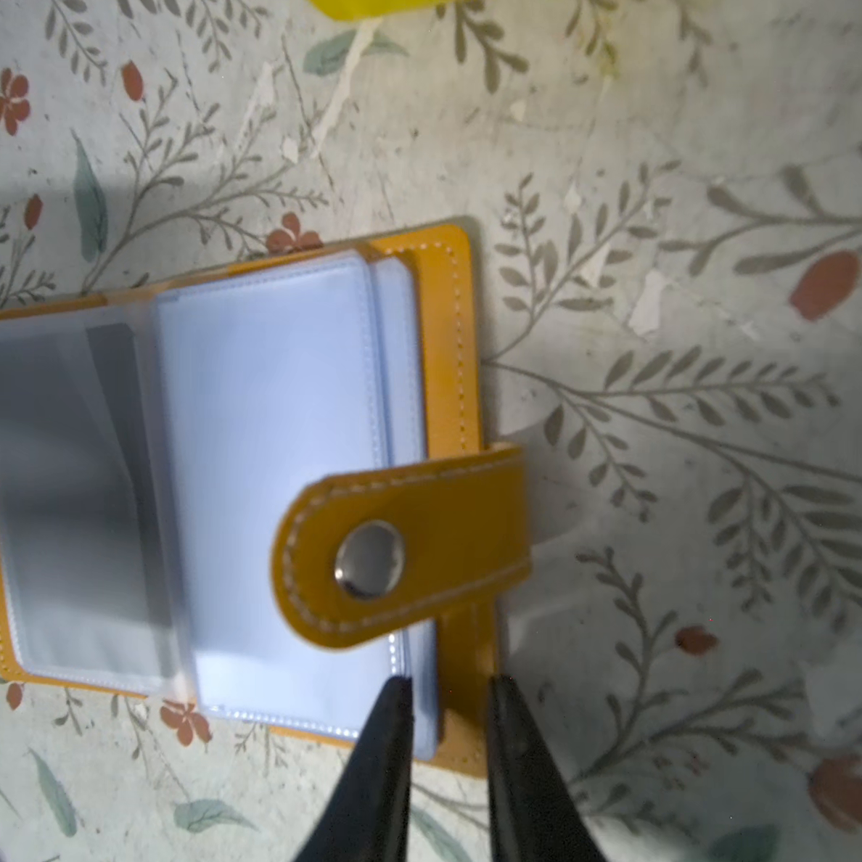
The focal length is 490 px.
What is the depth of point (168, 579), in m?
0.12
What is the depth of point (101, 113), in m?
0.13
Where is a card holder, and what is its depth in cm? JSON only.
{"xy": [371, 303], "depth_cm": 9.6}
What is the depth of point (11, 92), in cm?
13.8
